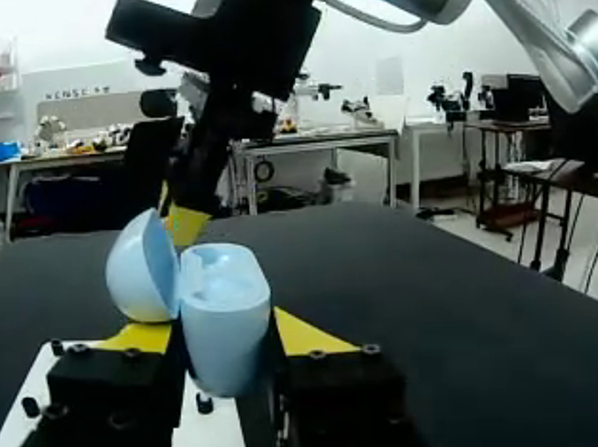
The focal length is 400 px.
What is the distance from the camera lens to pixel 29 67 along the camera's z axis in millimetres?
2410

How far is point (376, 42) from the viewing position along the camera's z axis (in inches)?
121.01

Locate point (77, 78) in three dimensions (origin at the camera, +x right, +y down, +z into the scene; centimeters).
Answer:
(-165.8, -106.5, 254.7)

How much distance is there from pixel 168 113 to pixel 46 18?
1671 millimetres

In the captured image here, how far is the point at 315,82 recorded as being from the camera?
2972mm

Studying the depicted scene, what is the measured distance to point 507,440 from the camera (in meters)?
0.200

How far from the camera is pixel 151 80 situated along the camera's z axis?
2.716m

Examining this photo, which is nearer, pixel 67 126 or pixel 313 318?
pixel 313 318

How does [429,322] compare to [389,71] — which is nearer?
[429,322]

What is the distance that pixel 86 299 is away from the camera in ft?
1.304

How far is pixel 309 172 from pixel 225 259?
3.128 m

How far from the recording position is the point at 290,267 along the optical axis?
0.493 metres

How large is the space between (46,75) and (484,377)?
3242 mm

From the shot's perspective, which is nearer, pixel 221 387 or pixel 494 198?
pixel 221 387

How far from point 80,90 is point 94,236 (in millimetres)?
2557

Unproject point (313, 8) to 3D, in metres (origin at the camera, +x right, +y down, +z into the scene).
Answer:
(0.012, -0.125, 0.213)

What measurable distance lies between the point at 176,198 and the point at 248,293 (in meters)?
0.144

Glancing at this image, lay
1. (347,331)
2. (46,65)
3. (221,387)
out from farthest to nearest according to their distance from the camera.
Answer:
1. (46,65)
2. (347,331)
3. (221,387)

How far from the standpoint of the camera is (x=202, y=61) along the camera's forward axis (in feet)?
0.637

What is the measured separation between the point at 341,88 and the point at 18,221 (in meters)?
2.450

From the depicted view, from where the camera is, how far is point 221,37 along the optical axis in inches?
7.51

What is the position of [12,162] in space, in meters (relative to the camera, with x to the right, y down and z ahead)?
(-1.851, -0.343, 2.112)

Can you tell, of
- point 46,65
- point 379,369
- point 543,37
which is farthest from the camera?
point 46,65
